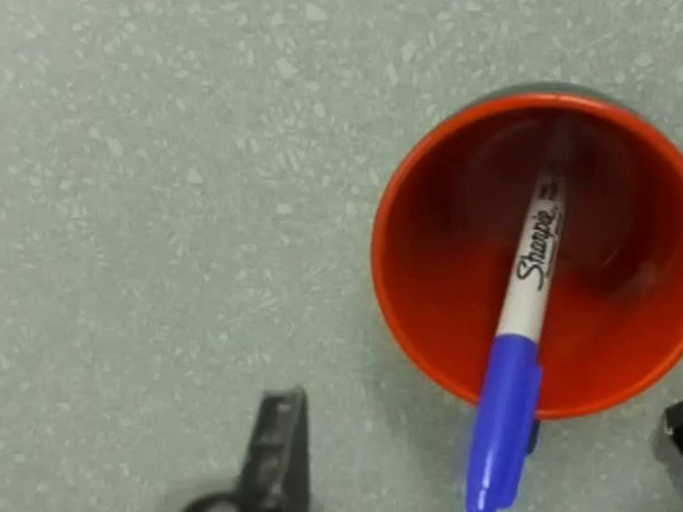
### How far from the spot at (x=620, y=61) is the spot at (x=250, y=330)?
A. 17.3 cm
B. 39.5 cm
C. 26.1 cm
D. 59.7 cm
A

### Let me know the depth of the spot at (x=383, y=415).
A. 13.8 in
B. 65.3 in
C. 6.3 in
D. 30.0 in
A

